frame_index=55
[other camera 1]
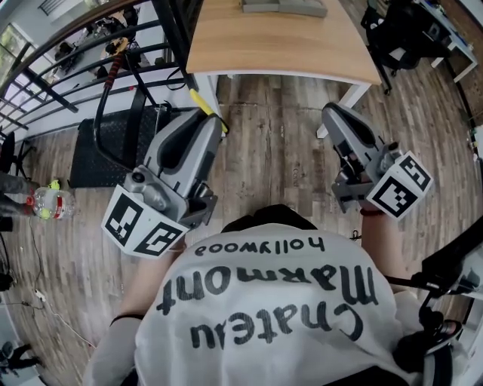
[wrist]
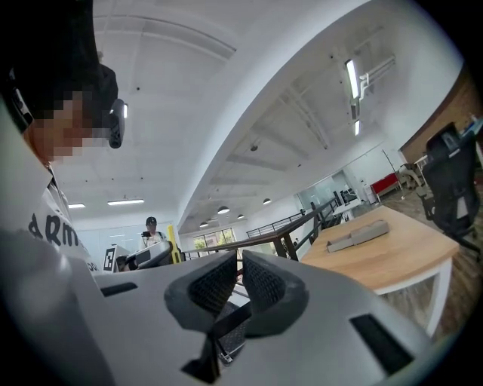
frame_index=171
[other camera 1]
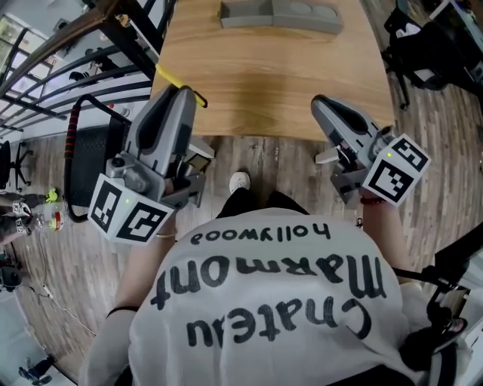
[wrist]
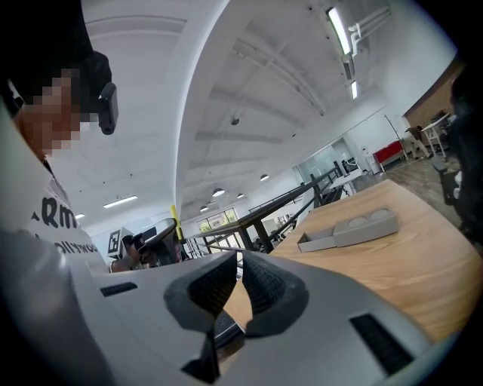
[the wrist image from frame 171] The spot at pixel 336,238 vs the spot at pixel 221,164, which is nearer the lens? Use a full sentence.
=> Out of the spot at pixel 336,238 and the spot at pixel 221,164, closest to the camera is the spot at pixel 336,238.
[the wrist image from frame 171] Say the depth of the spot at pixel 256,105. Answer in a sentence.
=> The camera's distance to the spot at pixel 256,105 comes out to 2.54 m.
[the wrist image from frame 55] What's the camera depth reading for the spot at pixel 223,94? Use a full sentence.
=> From the lens, the spot at pixel 223,94 is about 1.14 m away.
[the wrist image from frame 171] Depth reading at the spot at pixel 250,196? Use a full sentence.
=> Seen from the camera, the spot at pixel 250,196 lies at a depth of 7.39 m.
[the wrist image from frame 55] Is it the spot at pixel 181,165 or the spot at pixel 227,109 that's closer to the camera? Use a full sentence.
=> Comparing the spot at pixel 181,165 and the spot at pixel 227,109, the smaller distance from the camera belongs to the spot at pixel 227,109.
